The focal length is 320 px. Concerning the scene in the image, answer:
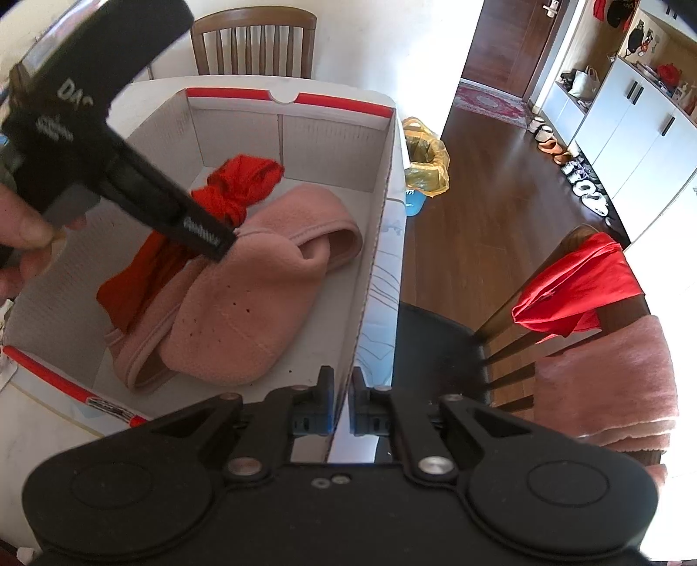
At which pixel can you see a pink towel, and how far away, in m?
(610, 383), 0.280 m

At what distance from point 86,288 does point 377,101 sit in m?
0.465

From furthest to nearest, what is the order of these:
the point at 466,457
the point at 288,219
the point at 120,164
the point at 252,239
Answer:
the point at 288,219
the point at 252,239
the point at 120,164
the point at 466,457

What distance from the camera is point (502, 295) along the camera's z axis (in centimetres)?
120.5

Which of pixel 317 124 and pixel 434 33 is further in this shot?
pixel 434 33

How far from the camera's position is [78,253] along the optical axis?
0.580ft

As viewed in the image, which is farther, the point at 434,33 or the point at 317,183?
the point at 434,33

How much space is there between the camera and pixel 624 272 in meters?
0.298

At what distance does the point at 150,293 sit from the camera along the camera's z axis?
0.631 ft

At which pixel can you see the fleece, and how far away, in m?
[244,304], 0.200 m

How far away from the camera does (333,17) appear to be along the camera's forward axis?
82.1cm

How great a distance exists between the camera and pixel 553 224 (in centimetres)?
148.5

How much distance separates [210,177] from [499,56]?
2.935m

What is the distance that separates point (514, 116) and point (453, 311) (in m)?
1.994

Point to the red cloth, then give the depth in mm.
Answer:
[244, 178], 235 mm

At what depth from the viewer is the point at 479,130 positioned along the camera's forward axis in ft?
6.087

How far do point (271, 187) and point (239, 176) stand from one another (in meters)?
0.030

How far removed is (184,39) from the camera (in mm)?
862

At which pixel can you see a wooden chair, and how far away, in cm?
(252, 39), 85.0 cm

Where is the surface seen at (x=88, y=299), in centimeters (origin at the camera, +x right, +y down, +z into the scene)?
(-20.2, 0.2, 19.5)

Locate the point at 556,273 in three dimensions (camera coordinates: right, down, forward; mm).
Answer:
(289, -33, 383)

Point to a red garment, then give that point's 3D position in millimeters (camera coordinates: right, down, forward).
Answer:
[575, 283], at (307, -18, 360)

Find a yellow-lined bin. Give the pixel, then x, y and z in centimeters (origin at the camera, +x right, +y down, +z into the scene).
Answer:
[426,161], at (31.8, -54.0, 119.7)
